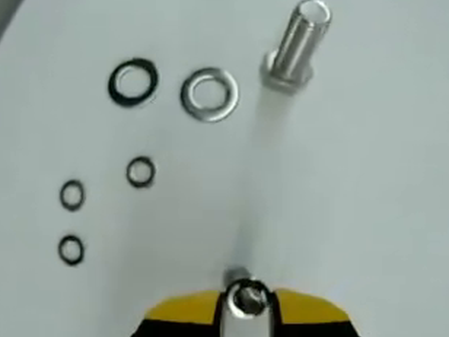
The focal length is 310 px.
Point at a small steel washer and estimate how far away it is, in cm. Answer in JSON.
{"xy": [212, 114], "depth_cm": 18.5}
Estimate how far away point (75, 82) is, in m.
0.18
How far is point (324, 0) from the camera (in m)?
0.22
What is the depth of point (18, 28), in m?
0.19
